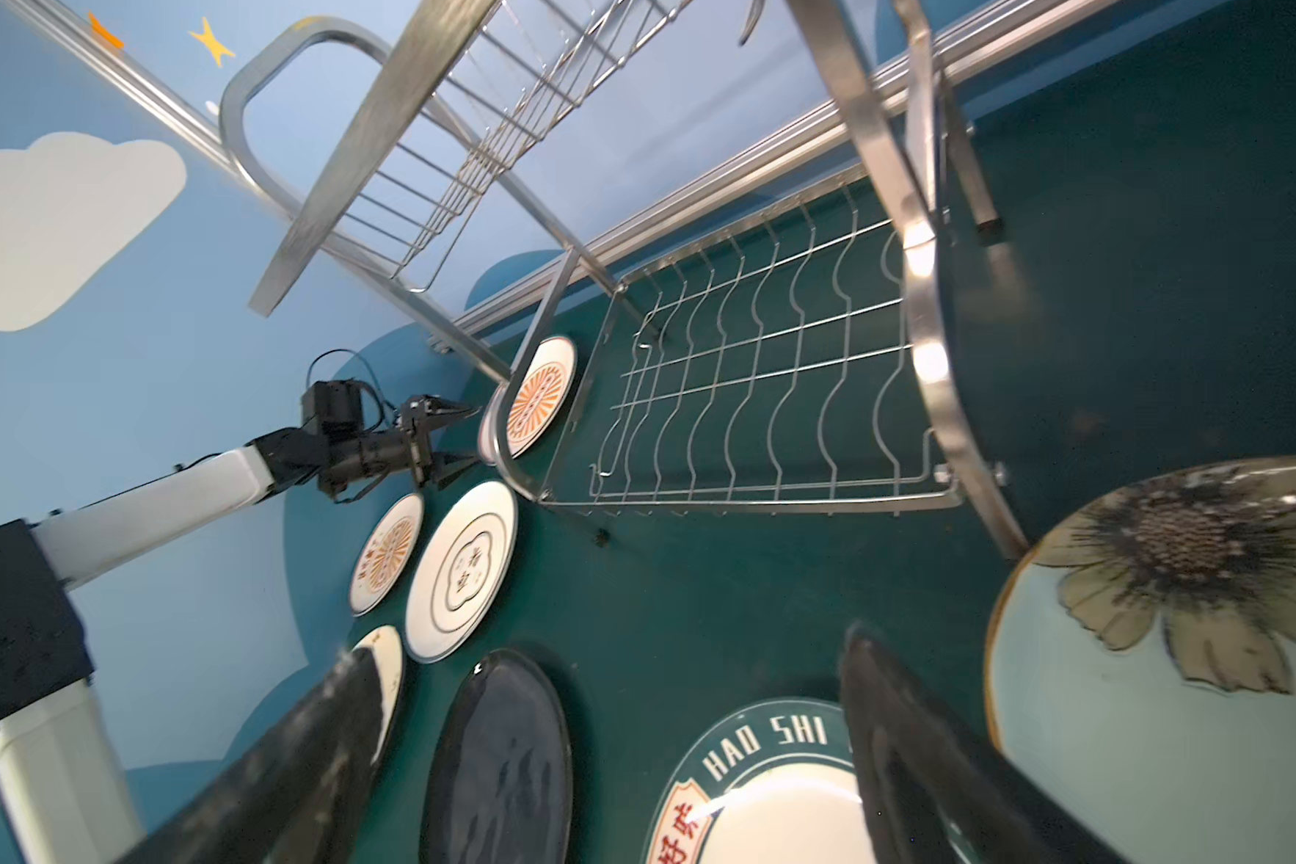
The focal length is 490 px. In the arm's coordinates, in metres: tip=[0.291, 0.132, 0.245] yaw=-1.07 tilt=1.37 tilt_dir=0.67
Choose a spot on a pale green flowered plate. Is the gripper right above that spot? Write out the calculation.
Pale green flowered plate: pixel (1146, 670)
Where the gripper would land: (960, 855)
Offset right in the image ~ 0.096 m
Offset up in the image ~ 0.043 m
Image right, in the arm's axes = (cos(yaw), sin(yaw)) = (cos(-1.07), sin(-1.07)) = (0.480, -0.877)
Image up, in the arm's axes = (-sin(yaw), cos(yaw)) = (0.877, 0.480)
Move = offset right * image right + offset up * image up = 0.096 * (0.480, -0.877) + 0.043 * (0.877, 0.480) = (0.084, -0.064) m
New position = tip + move = (0.291, 0.132) + (0.084, -0.064) = (0.375, 0.068) m
Distance to move = sqrt(0.084**2 + (-0.064)**2) = 0.106 m
Lined up (within 0.02 m)? 0.106 >= 0.02, so no
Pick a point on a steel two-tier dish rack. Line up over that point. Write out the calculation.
Steel two-tier dish rack: pixel (767, 380)
Where the gripper would land: (960, 855)
Offset right in the image ~ -0.002 m
Offset up in the image ~ 0.285 m
Image right, in the arm's axes = (cos(yaw), sin(yaw)) = (cos(-1.07), sin(-1.07)) = (0.480, -0.877)
Image up, in the arm's axes = (-sin(yaw), cos(yaw)) = (0.877, 0.480)
Move = offset right * image right + offset up * image up = -0.002 * (0.480, -0.877) + 0.285 * (0.877, 0.480) = (0.249, 0.139) m
New position = tip + move = (0.291, 0.132) + (0.249, 0.139) = (0.540, 0.271) m
Distance to move = sqrt(0.249**2 + 0.139**2) = 0.285 m
Lined up before the move (within 0.02 m)? 0.285 >= 0.02, so no
